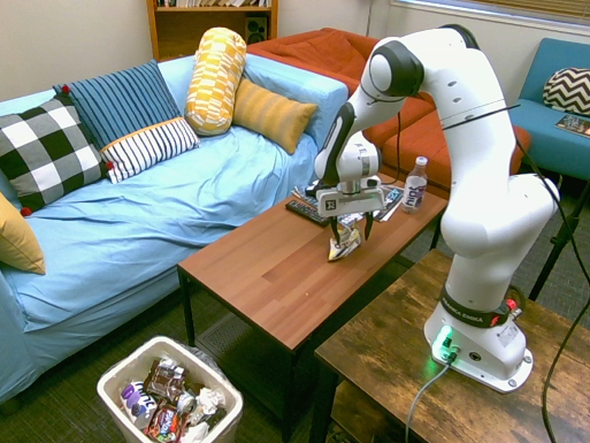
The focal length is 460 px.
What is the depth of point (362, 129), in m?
1.072
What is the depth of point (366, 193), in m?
1.343
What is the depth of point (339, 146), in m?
1.113
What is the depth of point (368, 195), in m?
1.347
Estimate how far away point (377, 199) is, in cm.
135.1
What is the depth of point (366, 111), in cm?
103.5
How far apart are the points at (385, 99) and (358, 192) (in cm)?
38.2
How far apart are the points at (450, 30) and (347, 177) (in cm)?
44.7
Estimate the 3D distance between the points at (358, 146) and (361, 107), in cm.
18.3
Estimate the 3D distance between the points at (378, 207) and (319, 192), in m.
0.184
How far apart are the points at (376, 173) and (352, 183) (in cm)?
9.8
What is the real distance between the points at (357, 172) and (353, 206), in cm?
18.4
